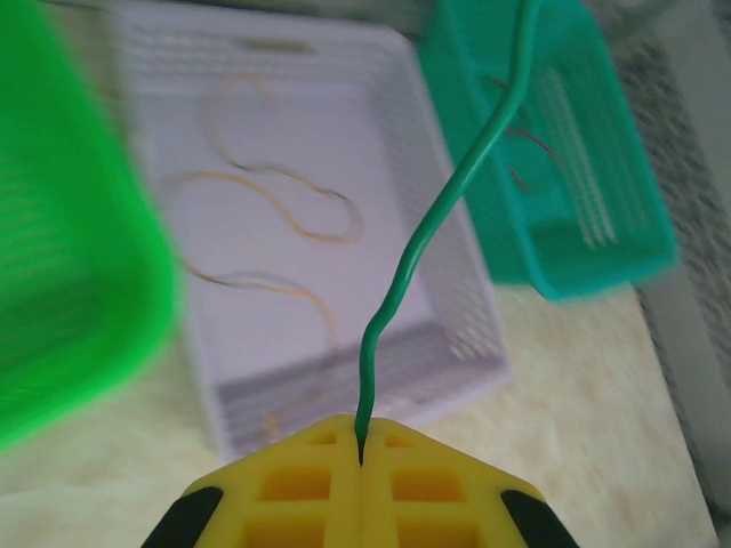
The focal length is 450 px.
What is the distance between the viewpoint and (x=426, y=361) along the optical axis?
0.44 m

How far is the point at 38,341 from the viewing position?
29.8 cm

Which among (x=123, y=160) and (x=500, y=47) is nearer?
(x=123, y=160)

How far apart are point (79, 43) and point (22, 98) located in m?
0.10

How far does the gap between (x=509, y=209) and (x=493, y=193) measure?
0.03 meters

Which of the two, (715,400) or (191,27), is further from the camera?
(715,400)

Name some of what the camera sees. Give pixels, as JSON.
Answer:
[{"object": "thin green wire", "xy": [439, 218]}]

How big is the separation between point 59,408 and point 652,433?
0.67 m

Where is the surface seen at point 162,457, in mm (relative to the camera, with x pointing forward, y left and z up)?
(322, 141, -130)

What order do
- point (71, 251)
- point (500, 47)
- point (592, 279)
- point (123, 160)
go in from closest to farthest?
1. point (123, 160)
2. point (71, 251)
3. point (592, 279)
4. point (500, 47)

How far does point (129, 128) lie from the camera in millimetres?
365

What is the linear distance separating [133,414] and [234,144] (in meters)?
0.24

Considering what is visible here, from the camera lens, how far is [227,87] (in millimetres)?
405

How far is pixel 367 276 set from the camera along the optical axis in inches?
17.15

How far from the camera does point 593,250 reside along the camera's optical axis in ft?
1.89

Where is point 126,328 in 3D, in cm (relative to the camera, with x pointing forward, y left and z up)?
(26.8, 13.9, -3.0)

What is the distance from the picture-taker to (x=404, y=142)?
17.53 inches

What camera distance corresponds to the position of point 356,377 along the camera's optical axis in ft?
1.33
